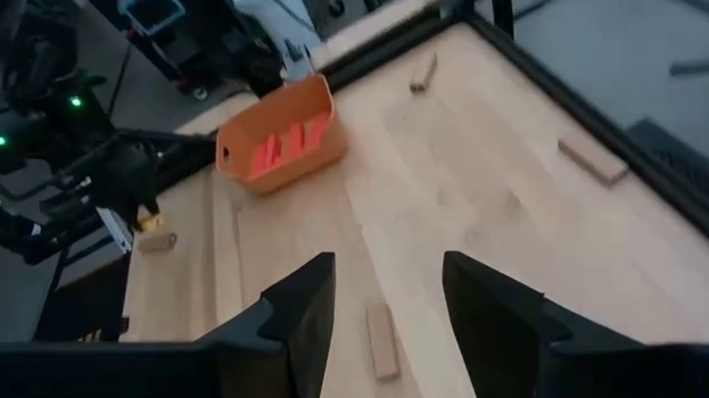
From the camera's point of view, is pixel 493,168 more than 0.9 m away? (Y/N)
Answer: N.
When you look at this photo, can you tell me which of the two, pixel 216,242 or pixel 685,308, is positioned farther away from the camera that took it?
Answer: Pixel 216,242.
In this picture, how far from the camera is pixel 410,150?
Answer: Around 0.528 m.
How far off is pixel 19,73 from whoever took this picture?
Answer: Around 0.393 m.
